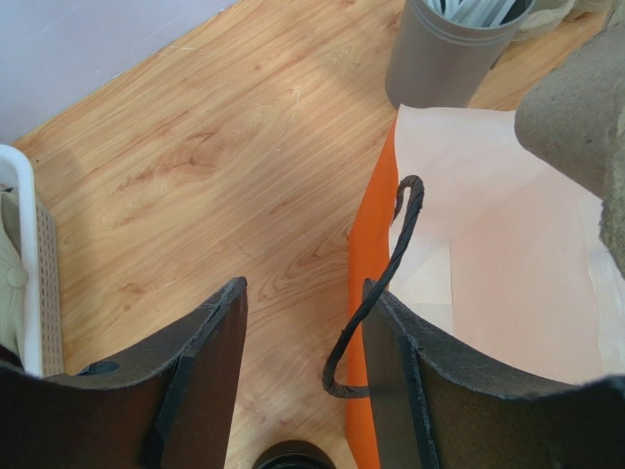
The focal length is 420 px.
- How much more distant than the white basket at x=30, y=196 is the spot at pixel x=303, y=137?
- Measured from the camera, the spot at pixel x=303, y=137 sits behind the white basket at x=30, y=196 by 13.0 centimetres.
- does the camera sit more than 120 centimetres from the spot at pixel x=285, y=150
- No.
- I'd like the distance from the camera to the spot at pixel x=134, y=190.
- The distance from the camera to the spot at pixel x=134, y=190 is 48.3 centimetres.
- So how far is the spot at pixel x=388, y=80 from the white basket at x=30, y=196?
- Straight-line distance, the spot at pixel x=388, y=80 to the white basket at x=30, y=196: 39.4 centimetres.
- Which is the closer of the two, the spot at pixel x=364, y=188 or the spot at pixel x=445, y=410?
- Of the spot at pixel x=364, y=188 and the spot at pixel x=445, y=410, the lower depth value goes to the spot at pixel x=445, y=410.
